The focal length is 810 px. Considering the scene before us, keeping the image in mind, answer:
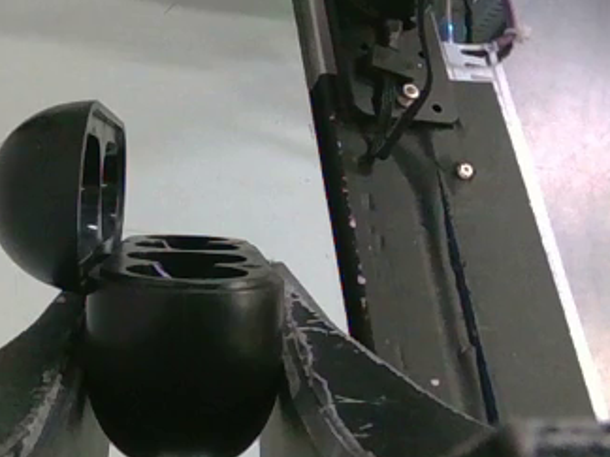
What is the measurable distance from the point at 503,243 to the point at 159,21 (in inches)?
9.07

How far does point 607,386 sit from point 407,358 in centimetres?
11.5

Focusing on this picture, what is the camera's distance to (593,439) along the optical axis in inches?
1.45

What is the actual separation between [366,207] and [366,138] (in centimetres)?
4.6

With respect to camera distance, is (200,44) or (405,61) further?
(405,61)

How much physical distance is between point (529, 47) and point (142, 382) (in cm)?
51.6

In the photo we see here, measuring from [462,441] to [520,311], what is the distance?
0.391 metres

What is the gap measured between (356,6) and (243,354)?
0.429 metres

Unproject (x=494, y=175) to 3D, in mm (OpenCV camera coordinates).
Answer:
(108, -31, 488)

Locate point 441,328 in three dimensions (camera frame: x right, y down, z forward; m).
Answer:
(0.068, 0.050, 0.429)

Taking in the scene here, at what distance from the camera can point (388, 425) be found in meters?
0.078

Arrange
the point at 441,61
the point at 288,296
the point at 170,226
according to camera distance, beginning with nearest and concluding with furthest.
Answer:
the point at 288,296, the point at 170,226, the point at 441,61

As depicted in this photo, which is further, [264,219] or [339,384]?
[264,219]

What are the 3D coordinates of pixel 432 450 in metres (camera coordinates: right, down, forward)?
(0.010, 0.018, 0.070)

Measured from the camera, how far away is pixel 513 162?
0.500 metres

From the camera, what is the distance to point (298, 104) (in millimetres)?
465

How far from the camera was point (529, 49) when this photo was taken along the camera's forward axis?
21.97 inches

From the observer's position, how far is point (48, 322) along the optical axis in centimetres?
10.9

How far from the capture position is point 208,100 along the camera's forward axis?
0.442 m

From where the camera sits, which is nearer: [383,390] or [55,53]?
[383,390]

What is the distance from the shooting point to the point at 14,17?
418mm

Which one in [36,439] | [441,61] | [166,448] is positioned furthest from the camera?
[441,61]

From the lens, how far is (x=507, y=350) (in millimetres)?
435
